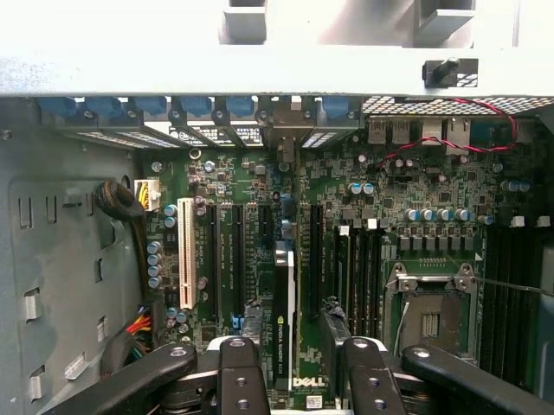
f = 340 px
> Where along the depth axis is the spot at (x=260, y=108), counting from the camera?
~15.8 centimeters
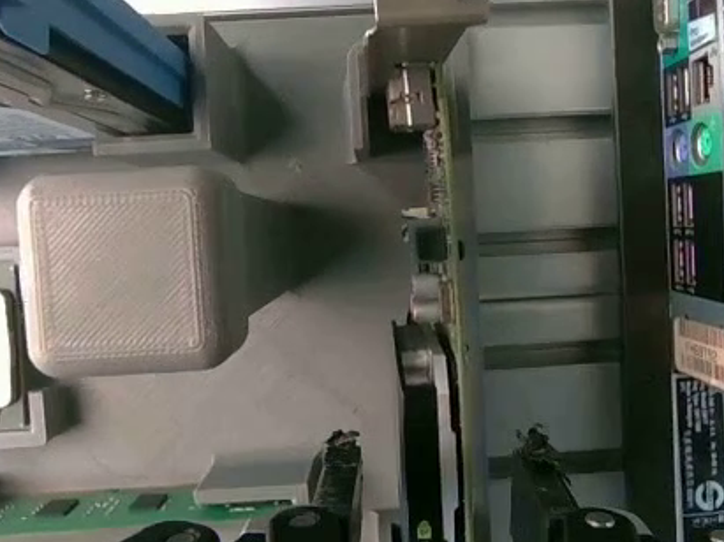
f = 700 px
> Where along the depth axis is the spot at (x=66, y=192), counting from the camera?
~9.7 centimeters
